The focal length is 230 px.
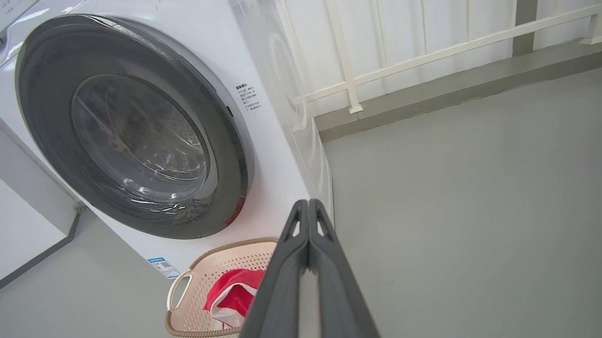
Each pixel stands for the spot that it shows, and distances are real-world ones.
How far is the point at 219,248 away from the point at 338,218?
39.1 centimetres

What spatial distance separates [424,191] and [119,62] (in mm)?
838

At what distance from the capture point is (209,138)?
0.434 m

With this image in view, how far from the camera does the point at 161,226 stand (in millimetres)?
596

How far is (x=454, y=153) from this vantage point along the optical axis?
866 millimetres

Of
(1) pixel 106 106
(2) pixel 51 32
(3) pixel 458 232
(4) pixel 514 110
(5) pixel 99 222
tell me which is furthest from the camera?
(5) pixel 99 222

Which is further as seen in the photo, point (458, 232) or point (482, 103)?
point (482, 103)

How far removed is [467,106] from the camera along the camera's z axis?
112.7cm

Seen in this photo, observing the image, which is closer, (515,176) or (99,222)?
(515,176)

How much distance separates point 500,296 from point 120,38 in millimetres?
810

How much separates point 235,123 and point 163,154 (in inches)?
10.31

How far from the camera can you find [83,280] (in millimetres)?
1068

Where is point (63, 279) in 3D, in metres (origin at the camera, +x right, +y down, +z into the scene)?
(-1.232, 0.487, 1.159)

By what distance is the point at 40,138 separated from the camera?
46.9 centimetres

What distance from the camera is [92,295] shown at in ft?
3.107

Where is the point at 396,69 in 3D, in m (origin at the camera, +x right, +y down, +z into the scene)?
(0.517, -0.627, 1.219)

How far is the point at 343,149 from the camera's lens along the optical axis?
4.001 feet

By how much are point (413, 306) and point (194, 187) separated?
571 mm

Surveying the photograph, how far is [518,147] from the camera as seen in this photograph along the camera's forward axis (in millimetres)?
763

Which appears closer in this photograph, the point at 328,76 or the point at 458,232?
the point at 458,232

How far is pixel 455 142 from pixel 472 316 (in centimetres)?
72.1

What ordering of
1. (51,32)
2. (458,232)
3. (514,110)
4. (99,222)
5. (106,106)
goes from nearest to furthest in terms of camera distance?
(51,32) < (106,106) < (458,232) < (514,110) < (99,222)

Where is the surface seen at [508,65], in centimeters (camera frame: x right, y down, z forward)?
(109.3, -63.5, 115.1)
